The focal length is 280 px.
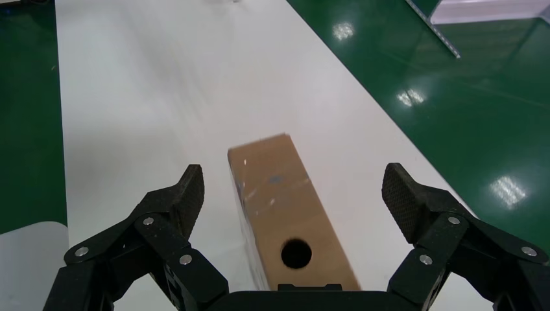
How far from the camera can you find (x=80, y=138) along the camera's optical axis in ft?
1.692

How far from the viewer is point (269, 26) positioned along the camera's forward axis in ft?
2.282

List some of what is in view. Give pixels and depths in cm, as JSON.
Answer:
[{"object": "box", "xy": [279, 201], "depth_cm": 18.3}]

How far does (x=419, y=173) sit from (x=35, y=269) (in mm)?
810

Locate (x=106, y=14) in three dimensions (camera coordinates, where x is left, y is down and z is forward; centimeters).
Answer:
(44.2, -37.5, 72.7)

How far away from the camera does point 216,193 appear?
1.498 feet

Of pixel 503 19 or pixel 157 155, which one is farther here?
pixel 503 19

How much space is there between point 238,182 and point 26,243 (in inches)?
28.91

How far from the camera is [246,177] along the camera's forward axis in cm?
19.3

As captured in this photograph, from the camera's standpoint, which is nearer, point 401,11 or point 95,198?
point 95,198

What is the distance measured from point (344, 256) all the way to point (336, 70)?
517 millimetres

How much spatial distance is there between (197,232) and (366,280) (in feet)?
0.824

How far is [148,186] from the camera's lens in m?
0.464

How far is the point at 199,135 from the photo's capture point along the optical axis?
518 millimetres

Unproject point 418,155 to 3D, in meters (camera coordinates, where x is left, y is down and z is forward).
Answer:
(-0.246, -0.006, 0.491)

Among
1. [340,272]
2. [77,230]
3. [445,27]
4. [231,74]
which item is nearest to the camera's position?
[340,272]

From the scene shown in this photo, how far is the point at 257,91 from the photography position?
576mm

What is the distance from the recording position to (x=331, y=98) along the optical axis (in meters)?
0.565
